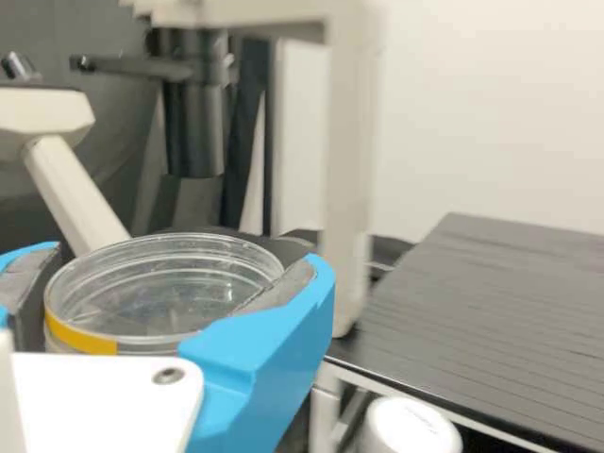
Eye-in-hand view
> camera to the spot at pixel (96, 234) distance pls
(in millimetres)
Around 391 millimetres
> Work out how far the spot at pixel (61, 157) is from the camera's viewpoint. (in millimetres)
Around 417 millimetres
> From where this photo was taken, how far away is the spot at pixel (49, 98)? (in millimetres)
Around 432 millimetres
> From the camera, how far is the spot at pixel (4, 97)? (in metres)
Around 0.392 metres
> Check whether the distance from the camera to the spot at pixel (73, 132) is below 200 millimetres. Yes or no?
No
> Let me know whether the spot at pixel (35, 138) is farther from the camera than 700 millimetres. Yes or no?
No
